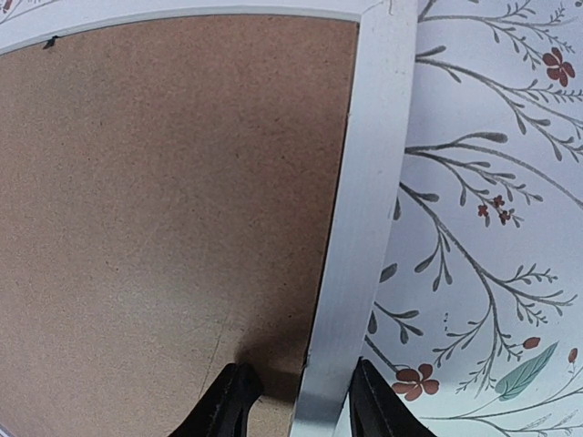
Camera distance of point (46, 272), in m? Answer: 0.109 meters
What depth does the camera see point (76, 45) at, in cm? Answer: 9.3 centimeters
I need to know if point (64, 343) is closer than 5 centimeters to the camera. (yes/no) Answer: no
